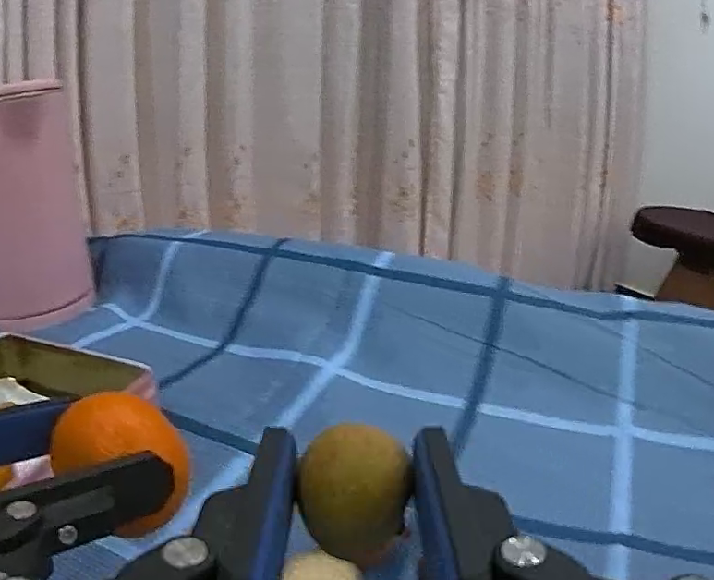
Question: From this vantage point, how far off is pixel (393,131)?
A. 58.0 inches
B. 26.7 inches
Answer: A. 58.0 inches

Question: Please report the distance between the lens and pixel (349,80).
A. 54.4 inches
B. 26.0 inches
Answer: A. 54.4 inches

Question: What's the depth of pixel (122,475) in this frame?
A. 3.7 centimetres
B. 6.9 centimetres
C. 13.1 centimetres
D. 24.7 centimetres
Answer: C. 13.1 centimetres

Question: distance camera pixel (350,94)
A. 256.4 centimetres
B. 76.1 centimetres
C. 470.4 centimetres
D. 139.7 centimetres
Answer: D. 139.7 centimetres

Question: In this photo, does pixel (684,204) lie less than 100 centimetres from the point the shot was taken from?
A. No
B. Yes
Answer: A. No

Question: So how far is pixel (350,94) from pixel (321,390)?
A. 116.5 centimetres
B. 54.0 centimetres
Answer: A. 116.5 centimetres

